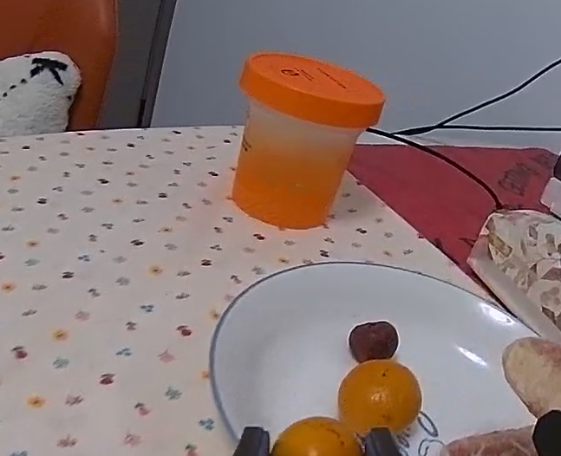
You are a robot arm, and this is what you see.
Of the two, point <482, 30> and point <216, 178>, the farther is point <482, 30>.
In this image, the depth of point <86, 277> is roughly 35.6 cm.
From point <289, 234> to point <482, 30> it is 71.0 cm.
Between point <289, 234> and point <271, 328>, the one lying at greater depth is point <289, 234>.
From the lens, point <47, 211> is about 40.5 cm away.
